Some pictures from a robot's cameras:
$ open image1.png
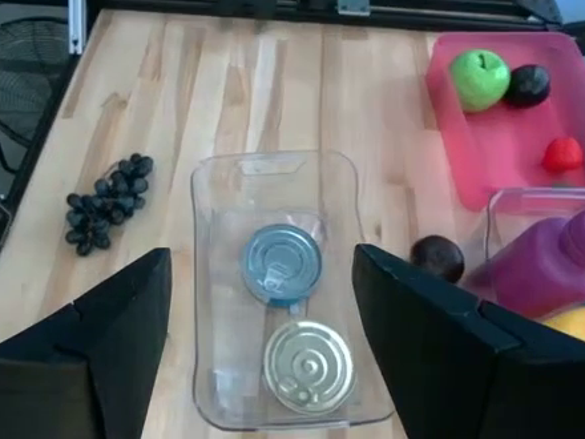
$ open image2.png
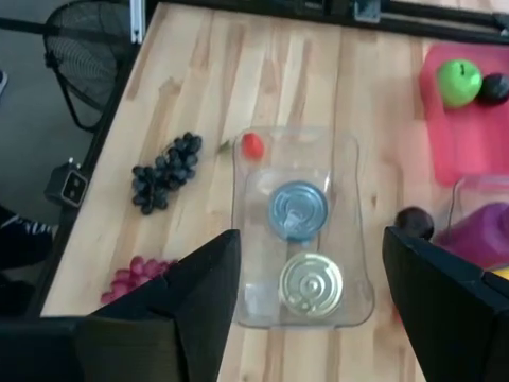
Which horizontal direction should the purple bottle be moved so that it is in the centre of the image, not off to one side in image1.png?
left

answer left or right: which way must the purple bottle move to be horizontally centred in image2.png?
left

